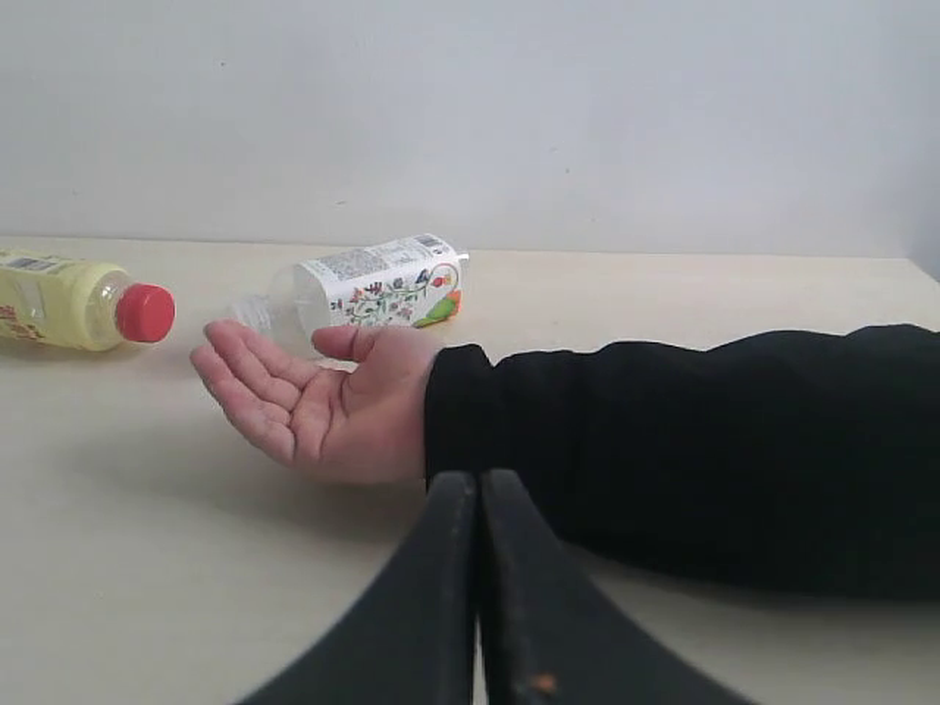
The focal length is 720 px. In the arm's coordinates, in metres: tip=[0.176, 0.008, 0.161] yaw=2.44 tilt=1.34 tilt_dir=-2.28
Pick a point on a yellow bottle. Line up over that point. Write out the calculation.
Yellow bottle: at (66, 303)
Going straight down, the gripper lands: below the image
Gap right in the image ≈ -0.250 m
Gap up in the image ≈ 0.319 m
Image right, in the arm's axes = (cos(yaw), sin(yaw)) = (cos(2.44), sin(2.44)) = (-0.764, 0.645)
Image up, in the arm's axes = (-sin(yaw), cos(yaw)) = (-0.645, -0.764)
Move = gap right × image right + gap up × image up = -0.250 × (-0.764, 0.645) + 0.319 × (-0.645, -0.764) = (-0.015, -0.405) m
Goal = tip + move = (0.176, 0.008) + (-0.015, -0.405) = (0.161, -0.397) m
Length of the move = √((-0.015)² + (-0.405)²) = 0.405 m
Lined up before the move (within 0.02 m)? 0.405 ≥ 0.02, so no
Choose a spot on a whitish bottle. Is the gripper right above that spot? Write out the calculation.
Whitish bottle: at (367, 288)
Going straight down, the gripper lands: below the image
Gap right in the image ≈ -0.059 m
Gap up in the image ≈ 0.339 m
Image right, in the arm's axes = (cos(yaw), sin(yaw)) = (cos(2.44), sin(2.44)) = (-0.764, 0.645)
Image up, in the arm's axes = (-sin(yaw), cos(yaw)) = (-0.645, -0.764)
Move = gap right × image right + gap up × image up = -0.059 × (-0.764, 0.645) + 0.339 × (-0.645, -0.764) = (-0.174, -0.297) m
Goal = tip + move = (0.176, 0.008) + (-0.174, -0.297) = (0.002, -0.289) m
Length of the move = √((-0.174)² + (-0.297)²) = 0.344 m
Lined up (within 0.02 m)? 0.344 ≥ 0.02, so no
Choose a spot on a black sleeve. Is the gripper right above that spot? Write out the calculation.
Black sleeve: at (691, 441)
Going straight down, the gripper lands: below the image
Gap right in the image ≈ 0.093 m
Gap up in the image ≈ 0.131 m
Image right, in the arm's axes = (cos(yaw), sin(yaw)) = (cos(2.44), sin(2.44)) = (-0.764, 0.645)
Image up, in the arm's axes = (-sin(yaw), cos(yaw)) = (-0.645, -0.764)
Move = gap right × image right + gap up × image up = 0.093 × (-0.764, 0.645) + 0.131 × (-0.645, -0.764) = (-0.156, -0.040) m
Goal = tip + move = (0.176, 0.008) + (-0.156, -0.040) = (0.020, -0.032) m
Length of the move = √((-0.156)² + (-0.040)²) = 0.161 m
Lined up (within 0.02 m)? 0.161 ≥ 0.02, so no
